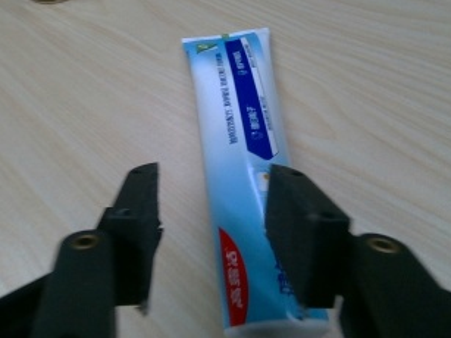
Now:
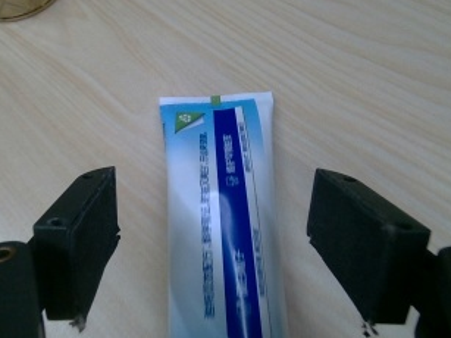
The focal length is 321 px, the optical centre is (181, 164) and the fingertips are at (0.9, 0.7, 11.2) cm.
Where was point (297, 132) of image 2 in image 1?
[290, 54]
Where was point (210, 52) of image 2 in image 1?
[218, 8]
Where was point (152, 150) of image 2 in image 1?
[179, 75]
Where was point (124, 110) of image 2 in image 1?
[154, 51]
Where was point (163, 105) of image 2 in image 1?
[185, 42]
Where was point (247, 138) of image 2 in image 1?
[253, 59]
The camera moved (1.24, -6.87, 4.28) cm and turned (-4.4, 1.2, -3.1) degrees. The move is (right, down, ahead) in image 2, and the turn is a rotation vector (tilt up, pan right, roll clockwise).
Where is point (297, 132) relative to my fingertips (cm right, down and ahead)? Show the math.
Same point in image 1: (290, 54)
Lens distortion: small
Without the rotation = (290, 54) rotated by (4.4, -1.2, 3.1) degrees = (292, 33)
Shift in y = 33 - 132 = -99 px
Pixels from centre = 33 - 164 = -131 px
Depth = (focal length × move down - pixels from centre × move ahead) / shift = (321 × (-6.87) - (-131) × 4.28) / (-99) = (-2205.27 - (-560.68)) / (-99) = -1644.59 / (-99) = 16.6 cm
Right of the camera = (x - centre x) × depth / focal length = (297 - 181) × 16.6 / 321 = 6.0 cm
Down from the camera = (y - centre y) × depth / focal length = (132 - 164) × 16.6 / 321 = -1.7 cm
Offset = (right, down, depth) - fingertips = (6.0, -1.7, 16.6) - (0.9, 0.7, 11.2) = (5.1, -2.4, 5.4) cm
Between the fingers? no
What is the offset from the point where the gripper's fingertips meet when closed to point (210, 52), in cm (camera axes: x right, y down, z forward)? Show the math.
Same point in image 1: (218, 8)
Lens distortion: small
Without the rotation = (218, 8) rotated by (4.4, -1.2, 3.1) degrees = (222, -21)
Shift in y = -21 - 52 = -73 px
Pixels from centre = -21 - 164 = -185 px
Depth = (focal length × move down - pixels from centre × move ahead) / shift = (321 × (-6.87) - (-185) × 4.28) / (-73) = (-2205.27 - (-791.8)) / (-73) = -1413.47 / (-73) = 19.4 cm
Right of the camera = (x - centre x) × depth / focal length = (210 - 181) × 19.4 / 321 = 1.8 cm
Down from the camera = (y - centre y) × depth / focal length = (52 - 164) × 19.4 / 321 = -6.8 cm
Offset = (right, down, depth) - fingertips = (1.8, -6.8, 19.4) - (0.9, 0.7, 11.2) = (0.9, -7.5, 8.2) cm
Between the fingers? no
